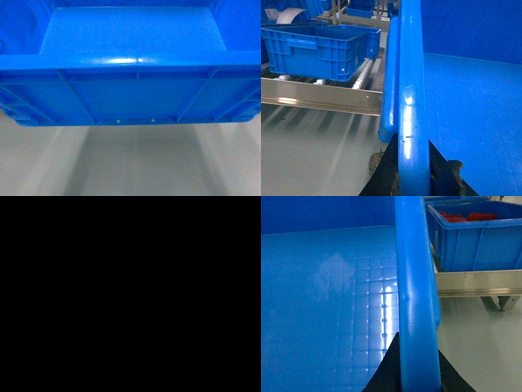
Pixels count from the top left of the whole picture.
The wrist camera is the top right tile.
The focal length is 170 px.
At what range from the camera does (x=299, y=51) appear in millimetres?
575

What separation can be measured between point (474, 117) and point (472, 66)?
0.10m

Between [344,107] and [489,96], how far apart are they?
0.50 meters

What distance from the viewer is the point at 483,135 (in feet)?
0.85

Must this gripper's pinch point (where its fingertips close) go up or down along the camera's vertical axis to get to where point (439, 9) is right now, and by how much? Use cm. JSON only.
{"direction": "up", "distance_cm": 15.4}

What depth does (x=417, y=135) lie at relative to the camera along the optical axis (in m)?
0.08

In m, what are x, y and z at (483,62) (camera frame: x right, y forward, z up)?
(0.174, 0.322, 0.079)

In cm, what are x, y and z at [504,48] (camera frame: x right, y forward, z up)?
(20.4, 30.3, 9.9)

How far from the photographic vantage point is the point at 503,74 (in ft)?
1.03

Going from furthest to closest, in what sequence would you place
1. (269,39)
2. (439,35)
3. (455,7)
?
(269,39), (439,35), (455,7)

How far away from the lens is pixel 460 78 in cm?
29.6

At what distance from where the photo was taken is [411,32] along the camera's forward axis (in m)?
0.11

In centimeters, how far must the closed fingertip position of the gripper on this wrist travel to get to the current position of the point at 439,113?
17.3

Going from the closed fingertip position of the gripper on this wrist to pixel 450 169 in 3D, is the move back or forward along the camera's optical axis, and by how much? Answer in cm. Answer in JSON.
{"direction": "back", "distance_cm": 3.2}

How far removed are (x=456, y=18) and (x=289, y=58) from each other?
0.60 m

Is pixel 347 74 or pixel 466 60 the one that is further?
pixel 347 74

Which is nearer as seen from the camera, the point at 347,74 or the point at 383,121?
the point at 383,121

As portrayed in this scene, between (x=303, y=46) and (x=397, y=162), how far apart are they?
23.76 inches

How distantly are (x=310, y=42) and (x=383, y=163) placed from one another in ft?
1.95

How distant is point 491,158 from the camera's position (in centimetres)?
24.1

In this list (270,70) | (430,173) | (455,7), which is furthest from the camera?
(270,70)

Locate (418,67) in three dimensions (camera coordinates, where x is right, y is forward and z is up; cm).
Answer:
(1.4, 9.8, 2.0)

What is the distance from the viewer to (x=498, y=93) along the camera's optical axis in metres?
0.30

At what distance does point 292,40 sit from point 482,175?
2.072ft

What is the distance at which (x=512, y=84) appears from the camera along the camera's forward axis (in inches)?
12.17

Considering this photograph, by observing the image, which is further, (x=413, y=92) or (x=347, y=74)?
(x=347, y=74)

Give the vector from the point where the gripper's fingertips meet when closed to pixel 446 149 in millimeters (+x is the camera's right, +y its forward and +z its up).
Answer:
(65, 135, -46)
